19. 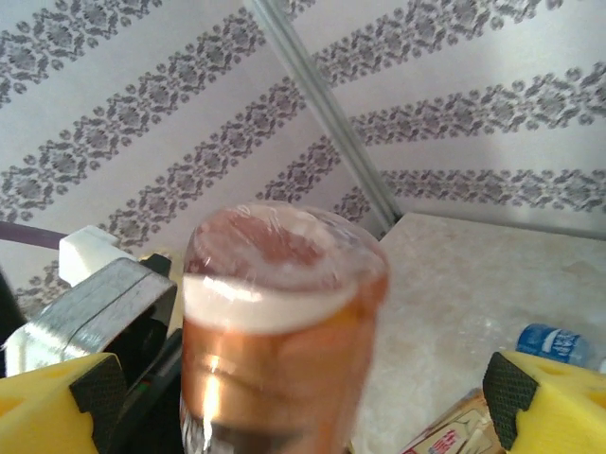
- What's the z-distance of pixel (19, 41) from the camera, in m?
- 0.506 m
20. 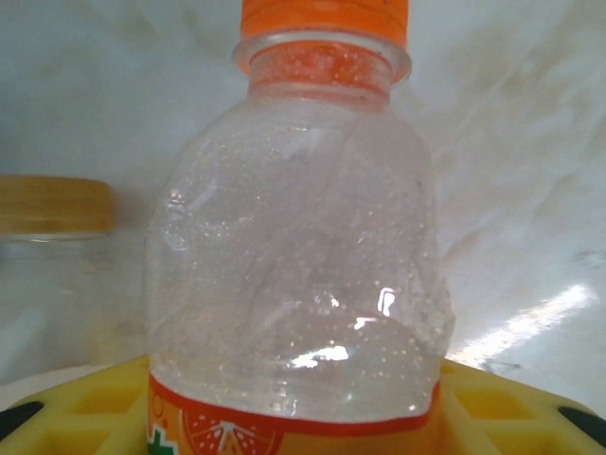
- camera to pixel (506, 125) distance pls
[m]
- 0.128 m
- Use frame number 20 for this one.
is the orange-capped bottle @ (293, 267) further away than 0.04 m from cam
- yes
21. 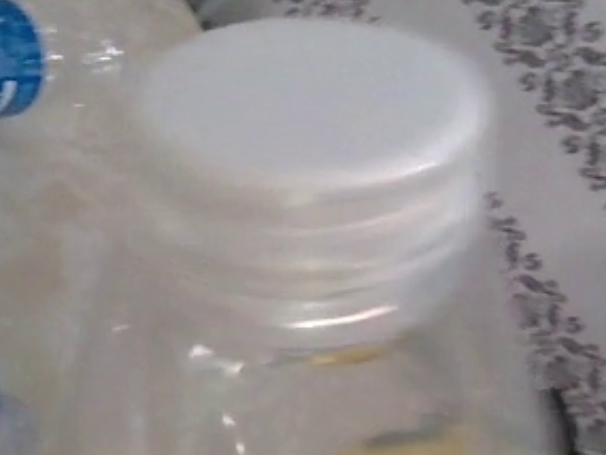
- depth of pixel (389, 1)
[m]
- 0.725 m
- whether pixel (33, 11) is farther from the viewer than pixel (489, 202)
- no
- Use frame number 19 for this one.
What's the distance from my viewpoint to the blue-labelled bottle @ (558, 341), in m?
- 0.364 m
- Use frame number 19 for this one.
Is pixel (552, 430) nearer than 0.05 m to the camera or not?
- no
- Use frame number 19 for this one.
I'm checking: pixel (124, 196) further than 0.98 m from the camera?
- no
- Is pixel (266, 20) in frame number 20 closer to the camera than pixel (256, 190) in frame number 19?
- yes
